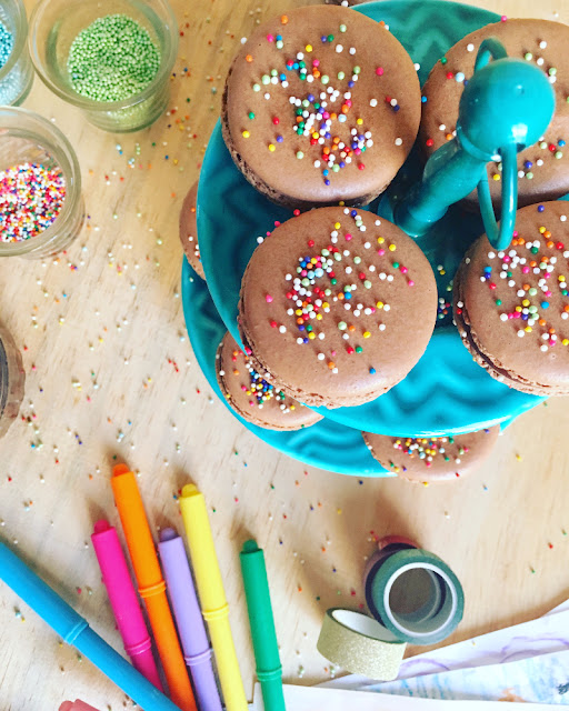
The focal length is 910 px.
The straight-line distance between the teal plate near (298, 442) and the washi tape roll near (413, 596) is 7.5 cm.
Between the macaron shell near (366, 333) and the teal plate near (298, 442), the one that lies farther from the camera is the teal plate.
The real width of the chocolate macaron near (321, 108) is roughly 5.6 cm.
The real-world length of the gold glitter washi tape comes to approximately 3.2 cm.
